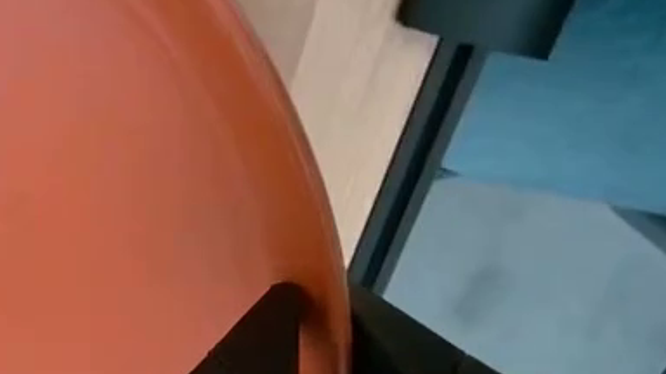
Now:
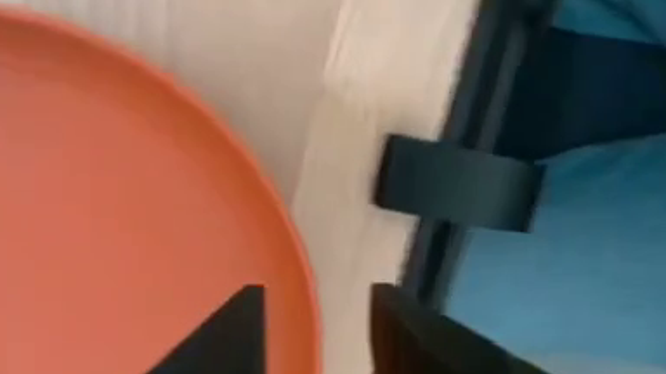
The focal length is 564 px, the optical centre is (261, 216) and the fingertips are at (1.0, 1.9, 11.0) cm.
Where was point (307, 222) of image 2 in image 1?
[327, 37]
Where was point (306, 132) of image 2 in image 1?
out of view
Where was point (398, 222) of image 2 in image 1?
[417, 43]
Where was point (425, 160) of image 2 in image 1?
out of view
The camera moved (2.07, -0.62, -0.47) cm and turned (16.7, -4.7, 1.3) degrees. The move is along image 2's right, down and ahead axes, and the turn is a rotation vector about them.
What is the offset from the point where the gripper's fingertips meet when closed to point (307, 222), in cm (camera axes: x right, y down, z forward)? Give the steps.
In image 1: (327, 37)
Lens distortion: small
Corrected for the turn = (327, 37) rotated by (-16.7, 4.7, -1.3) degrees = (368, 204)
Disparity in x = 368 - 307 = 61 px
Pixels from centre = 368 - 261 = 107 px
Depth = (focal length * move right - pixels from centre * move ahead) / disparity = (564 * 2.07 - 107 * (-0.47)) / 61 = (1167.48 - (-50.29)) / 61 = 1217.77 / 61 = 20.0 cm
Right of the camera = (x - centre x) * depth / focal length = (307 - 261) * 20.0 / 564 = 1.6 cm
Down from the camera = (y - centre y) * depth / focal length = (222 - 216) * 20.0 / 564 = 0.2 cm
From the fingertips = (right, down, depth) - fingertips = (1.6, 0.2, 20.0) - (1.0, 1.9, 11.0) = (0.6, -1.7, 9.0) cm
Would closing now pinch that exact spot? no
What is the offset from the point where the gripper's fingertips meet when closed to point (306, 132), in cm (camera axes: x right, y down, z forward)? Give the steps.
In image 1: out of view, so can't triangulate
Depth ~ 19.1 cm
Right of the camera = (x - centre x) * depth / focal length = (306 - 261) * 19.1 / 564 = 1.5 cm
Down from the camera = (y - centre y) * depth / focal length = (132 - 216) * 19.1 / 564 = -2.8 cm
From the fingertips = (right, down, depth) - fingertips = (1.5, -2.8, 19.1) - (1.0, 1.9, 11.0) = (0.5, -4.7, 8.1) cm
Would closing now pinch that exact spot? no
